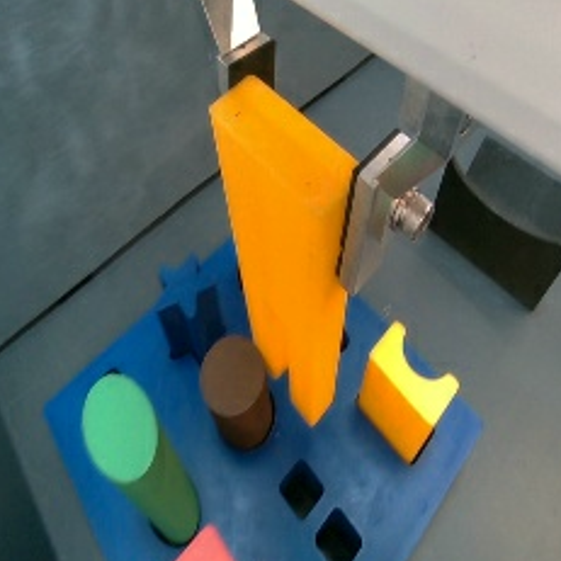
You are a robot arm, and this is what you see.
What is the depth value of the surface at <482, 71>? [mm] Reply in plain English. It's 62 mm away.
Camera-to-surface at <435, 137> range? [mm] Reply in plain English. Roughly 101 mm from the viewpoint.
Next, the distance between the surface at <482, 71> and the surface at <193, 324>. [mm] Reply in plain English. Best guess: 223 mm.
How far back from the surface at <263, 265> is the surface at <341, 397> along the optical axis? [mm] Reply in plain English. by 113 mm
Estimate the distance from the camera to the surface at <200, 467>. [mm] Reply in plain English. About 258 mm.
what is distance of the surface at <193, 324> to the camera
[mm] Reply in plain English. Somewhere near 259 mm.
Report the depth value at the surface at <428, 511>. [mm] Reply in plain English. The camera is 244 mm from the surface at <428, 511>.
